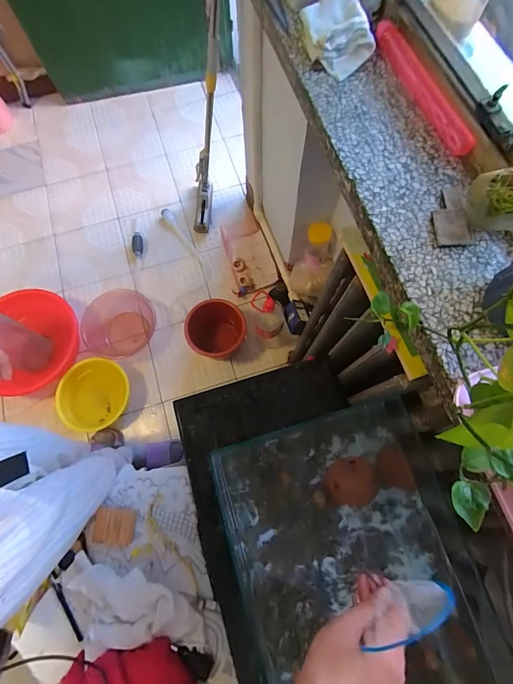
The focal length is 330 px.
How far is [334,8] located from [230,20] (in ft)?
4.316

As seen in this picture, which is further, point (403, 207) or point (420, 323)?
point (403, 207)

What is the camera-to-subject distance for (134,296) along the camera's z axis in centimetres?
128.8

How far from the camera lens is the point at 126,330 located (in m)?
1.327

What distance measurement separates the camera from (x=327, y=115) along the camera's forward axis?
51.7 cm

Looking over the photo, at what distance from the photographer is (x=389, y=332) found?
1.603ft

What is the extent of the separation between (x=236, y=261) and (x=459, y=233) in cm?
101.4

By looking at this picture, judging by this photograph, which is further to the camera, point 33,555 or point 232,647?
point 232,647

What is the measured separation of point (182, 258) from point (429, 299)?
3.860ft

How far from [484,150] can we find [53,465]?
970 millimetres

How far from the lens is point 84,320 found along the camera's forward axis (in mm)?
1313

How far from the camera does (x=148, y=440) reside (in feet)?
4.019

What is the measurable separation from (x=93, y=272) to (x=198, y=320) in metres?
0.498

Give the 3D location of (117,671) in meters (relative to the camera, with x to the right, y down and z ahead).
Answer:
(-0.237, 0.561, 0.557)

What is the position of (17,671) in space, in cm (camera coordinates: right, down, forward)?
(-52.4, 72.2, 71.8)

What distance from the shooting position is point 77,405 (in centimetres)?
120.0

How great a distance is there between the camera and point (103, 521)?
2.234ft

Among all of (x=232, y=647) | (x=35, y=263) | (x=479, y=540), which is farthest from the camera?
(x=35, y=263)

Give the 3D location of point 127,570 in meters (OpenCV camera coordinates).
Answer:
(-0.247, 0.438, 0.628)

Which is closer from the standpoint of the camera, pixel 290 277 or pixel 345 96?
pixel 345 96

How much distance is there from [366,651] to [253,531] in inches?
12.75

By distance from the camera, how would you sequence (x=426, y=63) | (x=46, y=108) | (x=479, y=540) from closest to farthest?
(x=479, y=540) < (x=426, y=63) < (x=46, y=108)

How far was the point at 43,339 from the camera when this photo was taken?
1.241 m
